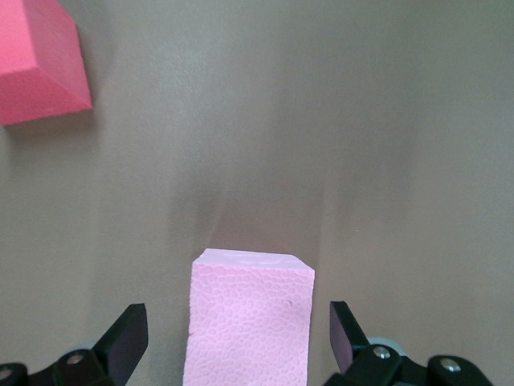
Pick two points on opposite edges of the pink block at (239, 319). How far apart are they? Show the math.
Physical span ≈ 5.7 cm
Edge pixels: (190, 316), (309, 325)
Span in the image = √((309 - 190)² + (325 - 316)²) = 119 px
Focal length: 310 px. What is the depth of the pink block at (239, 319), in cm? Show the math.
Depth = focal length × physical span / span in the image = 310 × 5.7 / 119 = 14.8 cm
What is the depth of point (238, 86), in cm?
21.6
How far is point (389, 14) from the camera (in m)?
0.225
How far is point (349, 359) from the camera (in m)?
0.114
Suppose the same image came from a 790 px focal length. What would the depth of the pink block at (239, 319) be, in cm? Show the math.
Depth = focal length × physical span / span in the image = 790 × 5.7 / 119 = 37.8 cm
